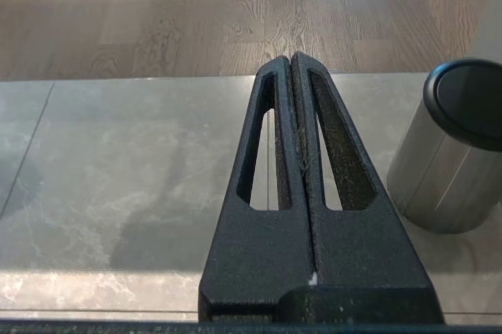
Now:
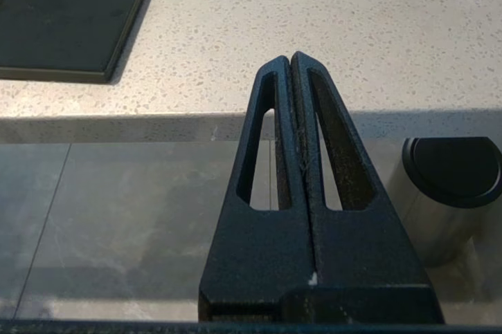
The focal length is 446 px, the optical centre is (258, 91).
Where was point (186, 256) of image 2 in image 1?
[171, 223]
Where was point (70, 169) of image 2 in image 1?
[43, 129]
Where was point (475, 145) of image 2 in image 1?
out of view
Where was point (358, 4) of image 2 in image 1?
out of view
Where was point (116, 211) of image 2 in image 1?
[93, 173]
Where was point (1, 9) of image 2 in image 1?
out of view
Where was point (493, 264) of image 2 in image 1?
out of view
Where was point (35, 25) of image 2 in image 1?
out of view
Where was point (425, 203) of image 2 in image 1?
[452, 147]
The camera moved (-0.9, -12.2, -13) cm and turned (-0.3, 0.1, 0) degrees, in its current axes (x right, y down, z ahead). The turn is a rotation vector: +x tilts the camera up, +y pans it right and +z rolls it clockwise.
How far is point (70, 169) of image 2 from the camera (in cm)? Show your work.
In image 1: (43, 129)
Lens distortion: small
Without the rotation = (43, 129) rotated by (0.3, -0.1, 0) degrees = (42, 127)
Shift in y = 127 − 169 = -42 px
Pixels from centre = 127 − 91 = 36 px
Depth = (focal length × move down − pixels from centre × move ahead) / shift = (446 × (-12.2) − 36 × (-13)) / (-42) = (-5441.2 − (-468)) / (-42) = -4973.2 / (-42) = 118.4 cm
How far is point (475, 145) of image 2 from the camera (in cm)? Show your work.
In image 1: out of view, so can't triangulate
Depth ≈ 84.4 cm
